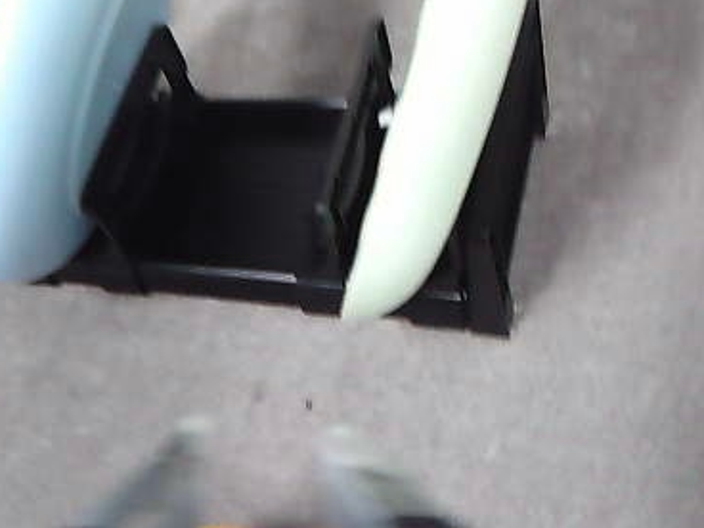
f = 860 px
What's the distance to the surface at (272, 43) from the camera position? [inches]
I'd say 20 inches.

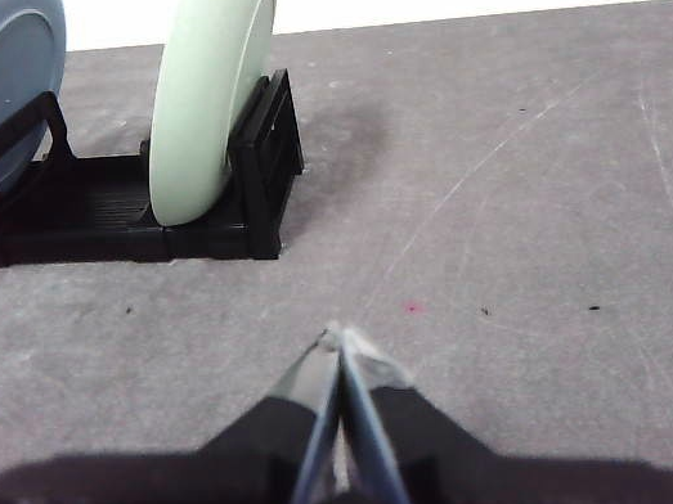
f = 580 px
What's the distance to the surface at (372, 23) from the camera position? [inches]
I'd say 29 inches.

